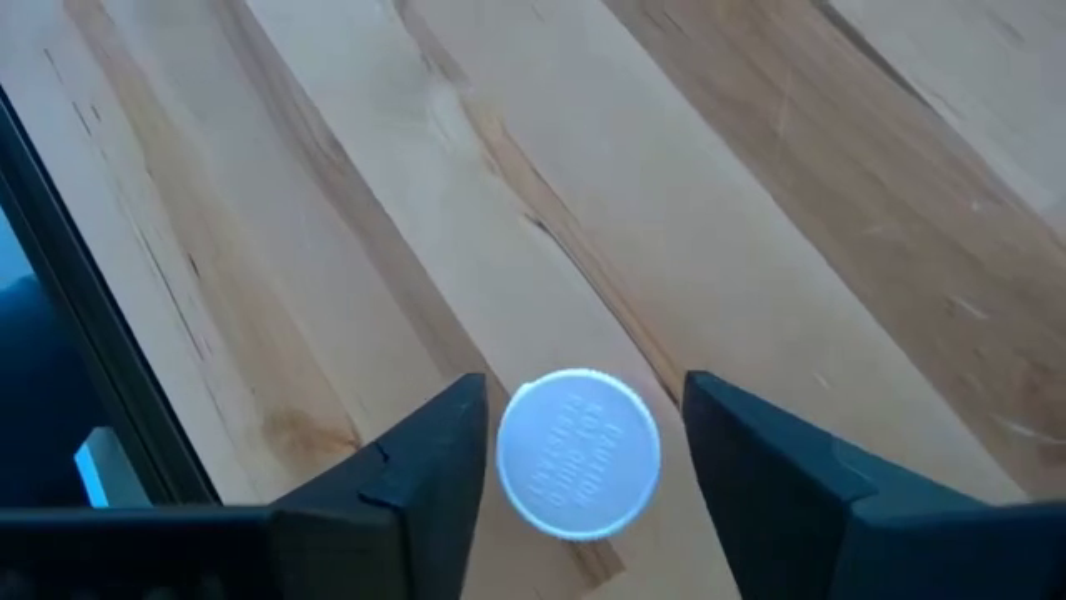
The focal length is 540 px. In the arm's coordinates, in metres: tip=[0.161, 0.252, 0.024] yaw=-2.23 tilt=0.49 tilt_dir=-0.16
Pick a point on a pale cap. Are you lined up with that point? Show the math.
Pale cap: pixel (578, 454)
Spot straight below the gripper: (595, 393)
Error right in the picture ≈ 0.001 m
Error up in the picture ≈ -0.008 m
Picture right, in the arm's axes = (cos(yaw), sin(yaw)) = (cos(-2.23), sin(-2.23)) = (-0.612, -0.790)
Picture up, in the arm's axes = (-sin(yaw), cos(yaw)) = (0.790, -0.612)
Move = error right × picture right + error up × picture up = 0.001 × (-0.612, -0.790) + (-0.008) × (0.790, -0.612) = (-0.007, 0.004) m
Goal = tip + move = (0.161, 0.252) + (-0.007, 0.004) = (0.154, 0.256) m
Distance to move = √((-0.007)² + 0.004²) = 0.008 m
Lined up (within 0.02 m)? 0.008 < 0.02, so yes
